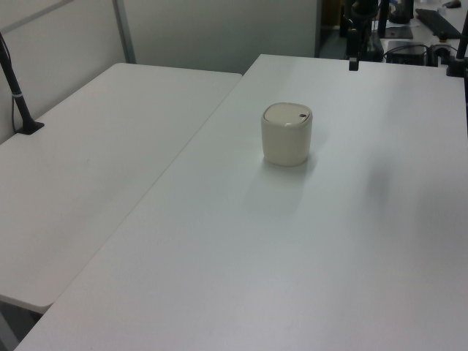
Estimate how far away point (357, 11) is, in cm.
99.9
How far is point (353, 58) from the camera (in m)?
1.045
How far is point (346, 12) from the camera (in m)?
1.023
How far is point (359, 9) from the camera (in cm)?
99.7
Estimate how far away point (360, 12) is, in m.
0.998
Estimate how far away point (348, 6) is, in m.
1.009
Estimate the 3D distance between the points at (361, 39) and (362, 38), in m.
0.004
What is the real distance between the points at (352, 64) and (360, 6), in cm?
12.9
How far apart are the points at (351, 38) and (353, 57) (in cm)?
5.0
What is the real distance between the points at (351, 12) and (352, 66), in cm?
12.2
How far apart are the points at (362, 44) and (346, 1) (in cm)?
10.4
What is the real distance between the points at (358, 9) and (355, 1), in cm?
1.7
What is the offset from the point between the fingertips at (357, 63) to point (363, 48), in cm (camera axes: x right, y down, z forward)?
2.0, -4.1, 1.8
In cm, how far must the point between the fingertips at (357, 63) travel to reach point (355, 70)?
4.9
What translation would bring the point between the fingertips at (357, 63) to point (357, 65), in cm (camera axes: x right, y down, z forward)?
-1.5, 1.7, -4.7
